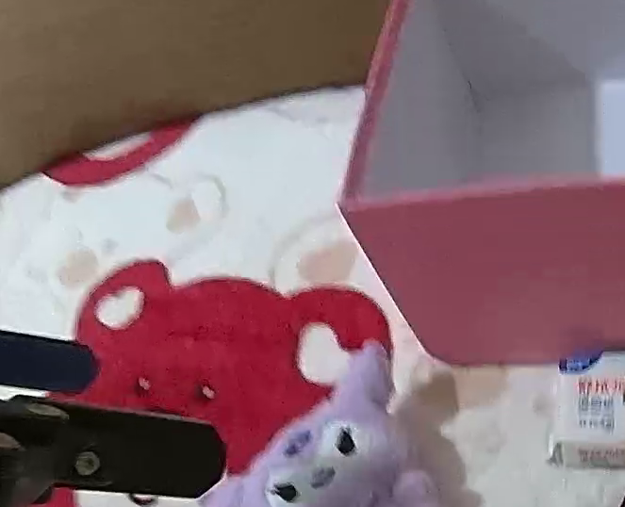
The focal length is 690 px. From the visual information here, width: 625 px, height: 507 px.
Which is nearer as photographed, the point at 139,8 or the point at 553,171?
the point at 553,171

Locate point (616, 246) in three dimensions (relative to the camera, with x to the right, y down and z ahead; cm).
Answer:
(10.2, -0.7, 22.5)

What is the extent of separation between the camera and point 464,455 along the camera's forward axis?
0.28 metres

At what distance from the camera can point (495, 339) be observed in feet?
0.94

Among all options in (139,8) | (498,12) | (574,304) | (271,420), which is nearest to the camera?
(574,304)

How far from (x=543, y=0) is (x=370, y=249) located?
20.5 centimetres

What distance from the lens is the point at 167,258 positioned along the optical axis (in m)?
0.46

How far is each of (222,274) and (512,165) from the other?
181 mm

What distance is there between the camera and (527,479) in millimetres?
263

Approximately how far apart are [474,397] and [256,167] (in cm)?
24.5

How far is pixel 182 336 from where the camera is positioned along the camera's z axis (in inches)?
15.92

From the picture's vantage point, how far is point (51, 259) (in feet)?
1.76

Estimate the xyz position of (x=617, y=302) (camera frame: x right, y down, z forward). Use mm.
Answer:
(114, 14, 247)

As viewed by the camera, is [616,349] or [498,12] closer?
[616,349]

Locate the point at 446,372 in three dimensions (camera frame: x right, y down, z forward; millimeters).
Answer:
(61, 53, 314)

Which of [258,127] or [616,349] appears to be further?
[258,127]

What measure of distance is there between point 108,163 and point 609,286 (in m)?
0.46

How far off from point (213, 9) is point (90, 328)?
0.24 meters

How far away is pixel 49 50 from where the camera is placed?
1.824 feet

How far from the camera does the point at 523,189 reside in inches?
8.58

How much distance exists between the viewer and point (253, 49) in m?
0.49

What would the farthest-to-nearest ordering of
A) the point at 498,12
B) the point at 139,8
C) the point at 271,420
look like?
the point at 139,8
the point at 498,12
the point at 271,420

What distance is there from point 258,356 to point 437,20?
0.21 metres
